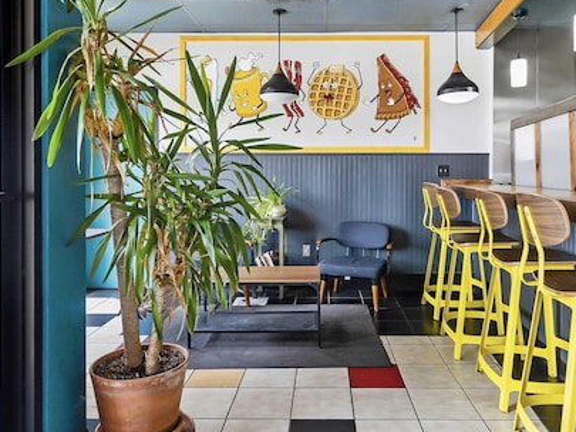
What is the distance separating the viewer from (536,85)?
15.4ft

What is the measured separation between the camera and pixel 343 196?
5.38 meters

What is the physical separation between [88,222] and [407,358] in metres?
2.24

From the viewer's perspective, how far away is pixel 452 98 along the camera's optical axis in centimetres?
442

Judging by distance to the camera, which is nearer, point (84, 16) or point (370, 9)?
point (84, 16)

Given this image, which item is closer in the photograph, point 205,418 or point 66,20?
point 66,20

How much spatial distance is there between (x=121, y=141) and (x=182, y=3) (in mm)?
2996

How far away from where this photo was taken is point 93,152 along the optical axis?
6.72 feet

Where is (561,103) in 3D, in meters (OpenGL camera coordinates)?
(2.09, 0.86, -3.58)

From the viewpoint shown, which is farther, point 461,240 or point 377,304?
point 377,304

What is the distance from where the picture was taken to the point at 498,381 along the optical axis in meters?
2.59

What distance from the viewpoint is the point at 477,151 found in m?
5.25

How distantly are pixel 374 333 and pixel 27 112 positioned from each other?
2.85 metres

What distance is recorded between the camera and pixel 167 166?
200 centimetres

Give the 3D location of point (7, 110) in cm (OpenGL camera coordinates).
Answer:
(-98, 38, -181)

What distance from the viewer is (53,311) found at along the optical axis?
1963 mm

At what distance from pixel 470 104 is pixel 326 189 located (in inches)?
72.3

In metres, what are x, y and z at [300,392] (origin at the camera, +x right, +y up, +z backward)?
(0.08, -1.01, -2.83)

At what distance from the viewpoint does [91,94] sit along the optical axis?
1948 mm

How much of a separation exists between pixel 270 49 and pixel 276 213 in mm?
1835

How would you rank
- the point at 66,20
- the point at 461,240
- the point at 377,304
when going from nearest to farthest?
the point at 66,20, the point at 461,240, the point at 377,304

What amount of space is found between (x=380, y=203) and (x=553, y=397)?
3232 millimetres

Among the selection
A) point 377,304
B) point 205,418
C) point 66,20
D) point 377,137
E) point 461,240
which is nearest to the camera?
point 66,20
